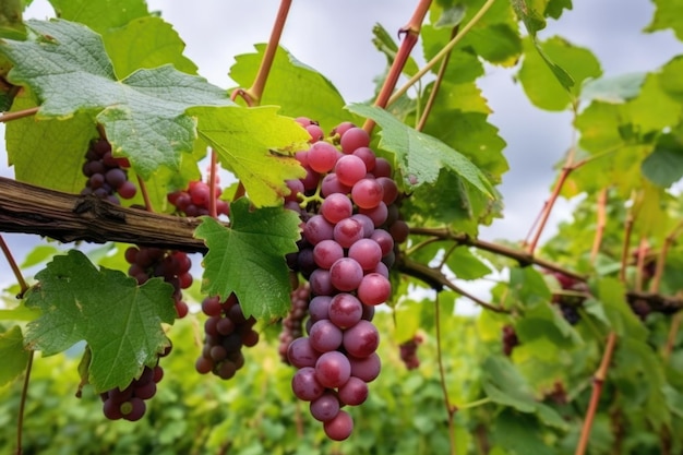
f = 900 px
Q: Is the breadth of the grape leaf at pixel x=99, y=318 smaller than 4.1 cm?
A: No
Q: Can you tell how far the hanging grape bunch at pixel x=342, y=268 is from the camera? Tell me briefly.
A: The hanging grape bunch at pixel x=342, y=268 sits about 55.3 cm away.
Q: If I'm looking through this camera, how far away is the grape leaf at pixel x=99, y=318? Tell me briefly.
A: I'd say 57.6 cm.
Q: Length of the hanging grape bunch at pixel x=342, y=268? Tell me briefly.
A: It's about 19.8 cm long.
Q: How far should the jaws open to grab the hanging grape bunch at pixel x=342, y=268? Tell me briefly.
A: Close to 6.2 cm.
